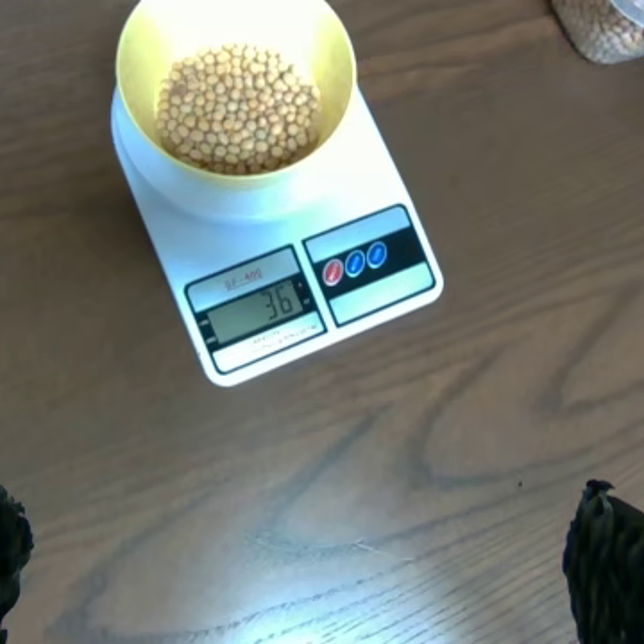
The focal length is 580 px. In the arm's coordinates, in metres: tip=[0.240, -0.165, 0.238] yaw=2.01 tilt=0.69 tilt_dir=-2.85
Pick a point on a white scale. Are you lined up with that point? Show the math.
White scale: at (301, 262)
Where the gripper would land, going straight down: (251, 475)
Offset right in the image ≈ 0.025 m
Offset up in the image ≈ 0.120 m
Image right, in the arm's axes = (cos(yaw), sin(yaw)) = (cos(2.01), sin(2.01)) = (-0.425, 0.905)
Image up, in the arm's axes = (-sin(yaw), cos(yaw)) = (-0.905, -0.425)
Move = offset right × image right + offset up × image up = 0.025 × (-0.425, 0.905) + 0.120 × (-0.905, -0.425) = (-0.119, -0.028) m
Goal = tip + move = (0.240, -0.165) + (-0.119, -0.028) = (0.121, -0.193) m
Length of the move = √((-0.119)² + (-0.028)²) = 0.122 m
Lined up (within 0.02 m)? 0.122 ≥ 0.02, so no
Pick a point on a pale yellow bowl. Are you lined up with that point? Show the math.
Pale yellow bowl: at (152, 47)
Where the gripper would land, going straight down: (251, 475)
Offset right in the image ≈ -0.059 m
Offset up in the image ≈ 0.219 m
Image right, in the arm's axes = (cos(yaw), sin(yaw)) = (cos(2.01), sin(2.01)) = (-0.425, 0.905)
Image up, in the arm's axes = (-sin(yaw), cos(yaw)) = (-0.905, -0.425)
Move = offset right × image right + offset up × image up = -0.059 × (-0.425, 0.905) + 0.219 × (-0.905, -0.425) = (-0.173, -0.146) m
Goal = tip + move = (0.240, -0.165) + (-0.173, -0.146) = (0.067, -0.311) m
Length of the move = √((-0.173)² + (-0.146)²) = 0.226 m
Lined up (within 0.02 m)? 0.226 ≥ 0.02, so no
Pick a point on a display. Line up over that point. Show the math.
Display: at (272, 305)
Where the gripper would land, going straight down: (251, 475)
Offset right in the image ≈ 0.009 m
Offset up in the image ≈ 0.095 m
Image right, in the arm's axes = (cos(yaw), sin(yaw)) = (cos(2.01), sin(2.01)) = (-0.425, 0.905)
Image up, in the arm's axes = (-sin(yaw), cos(yaw)) = (-0.905, -0.425)
Move = offset right × image right + offset up × image up = 0.009 × (-0.425, 0.905) + 0.095 × (-0.905, -0.425) = (-0.090, -0.032) m
Goal = tip + move = (0.240, -0.165) + (-0.090, -0.032) = (0.150, -0.197) m
Length of the move = √((-0.090)² + (-0.032)²) = 0.096 m
Lined up already (within 0.02 m)? 0.096 ≥ 0.02, so no
